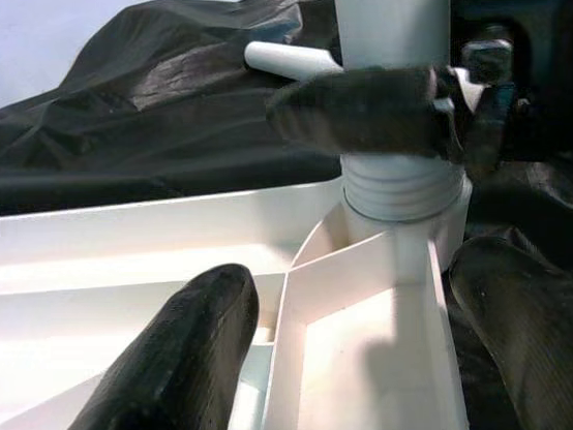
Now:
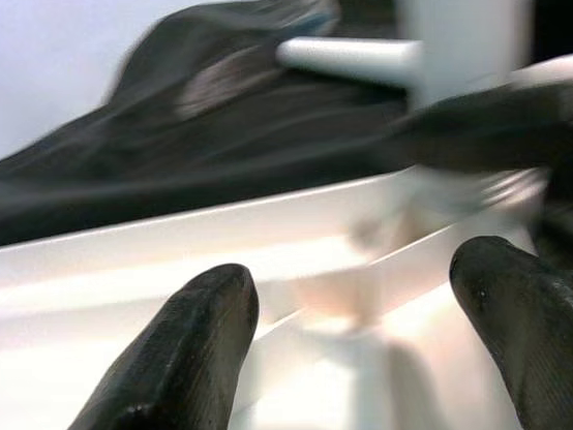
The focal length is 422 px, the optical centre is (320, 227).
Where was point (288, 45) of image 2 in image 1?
[251, 48]
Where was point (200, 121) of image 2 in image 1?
[151, 114]
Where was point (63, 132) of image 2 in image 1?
[3, 113]
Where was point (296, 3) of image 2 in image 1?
[267, 9]
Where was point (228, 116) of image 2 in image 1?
[181, 111]
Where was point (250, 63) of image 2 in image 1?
[211, 61]
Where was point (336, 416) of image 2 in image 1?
hidden
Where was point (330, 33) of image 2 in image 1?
[294, 40]
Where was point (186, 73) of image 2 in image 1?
[143, 65]
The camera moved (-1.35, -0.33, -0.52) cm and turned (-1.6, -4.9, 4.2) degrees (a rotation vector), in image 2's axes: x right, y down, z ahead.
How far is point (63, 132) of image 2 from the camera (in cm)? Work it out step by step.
In image 1: (3, 113)
Lens distortion: too large to triangulate
Estimated depth ~ 41.2 cm
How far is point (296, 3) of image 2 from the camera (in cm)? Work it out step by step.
In image 1: (267, 9)
Lens distortion: small
Without the rotation = (267, 9) rotated by (1.6, 4.9, -4.2) degrees = (287, -1)
Parallax in x = 287 - 296 = -9 px, too small to triangulate
Estimated depth ~ 47.1 cm
